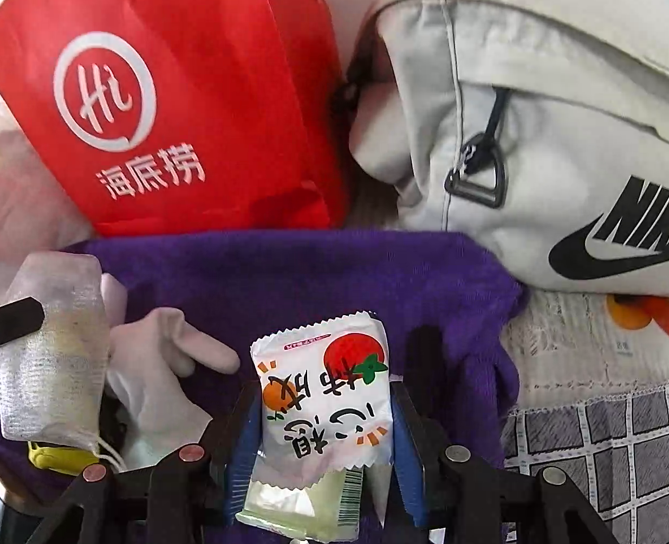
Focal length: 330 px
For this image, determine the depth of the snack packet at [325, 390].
4.3 in

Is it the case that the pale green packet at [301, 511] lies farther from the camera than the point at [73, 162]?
No

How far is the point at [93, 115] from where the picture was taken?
6.0 in

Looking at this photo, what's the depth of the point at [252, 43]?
5.0 in

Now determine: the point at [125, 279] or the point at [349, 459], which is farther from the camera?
The point at [125, 279]

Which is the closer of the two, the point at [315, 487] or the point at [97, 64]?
The point at [315, 487]

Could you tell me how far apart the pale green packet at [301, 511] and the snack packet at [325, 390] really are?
1.8 in

